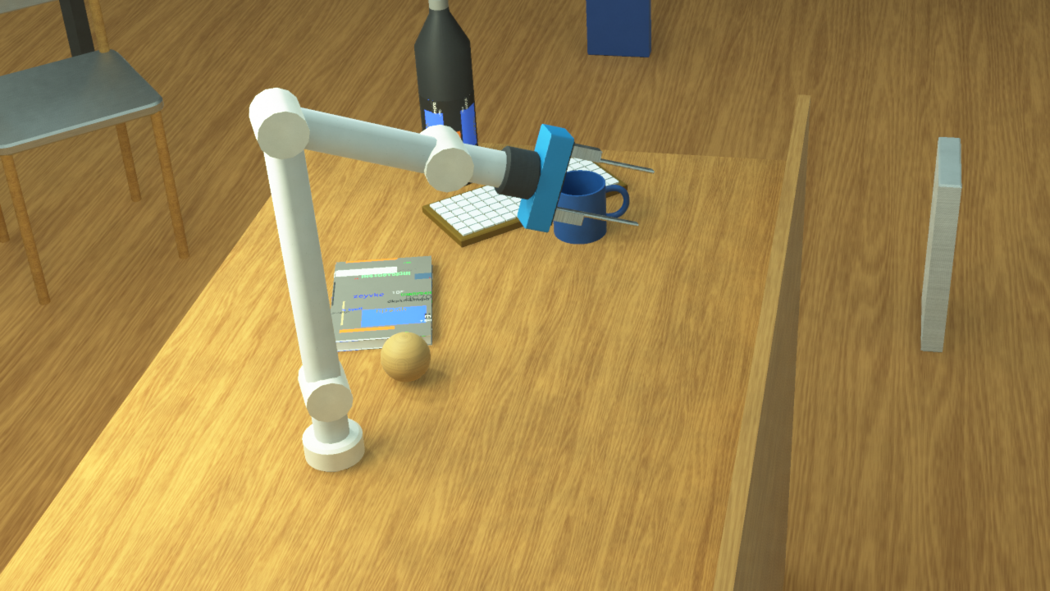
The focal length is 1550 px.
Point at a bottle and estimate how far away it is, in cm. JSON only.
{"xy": [445, 74], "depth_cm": 240.6}
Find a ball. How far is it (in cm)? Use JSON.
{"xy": [405, 356], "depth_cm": 203.4}
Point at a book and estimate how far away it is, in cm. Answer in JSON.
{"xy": [381, 301], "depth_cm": 221.4}
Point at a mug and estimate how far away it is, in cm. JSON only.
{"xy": [588, 199], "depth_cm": 231.0}
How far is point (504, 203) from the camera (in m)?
2.430
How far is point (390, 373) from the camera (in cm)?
204.8
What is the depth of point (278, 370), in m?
2.114
